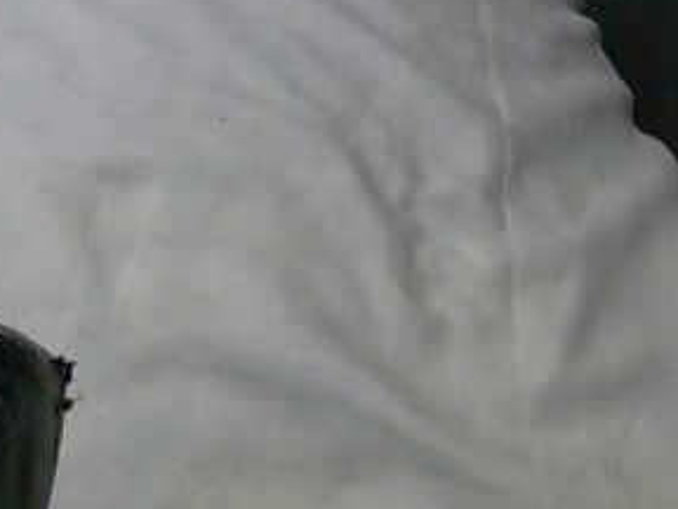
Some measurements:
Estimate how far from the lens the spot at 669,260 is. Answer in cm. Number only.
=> 28.1
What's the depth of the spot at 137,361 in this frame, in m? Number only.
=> 0.209
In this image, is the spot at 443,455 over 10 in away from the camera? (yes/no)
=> no
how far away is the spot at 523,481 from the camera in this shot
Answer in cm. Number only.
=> 21.1
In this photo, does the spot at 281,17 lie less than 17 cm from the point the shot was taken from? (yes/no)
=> no
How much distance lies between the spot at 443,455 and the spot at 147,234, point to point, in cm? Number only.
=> 8.6
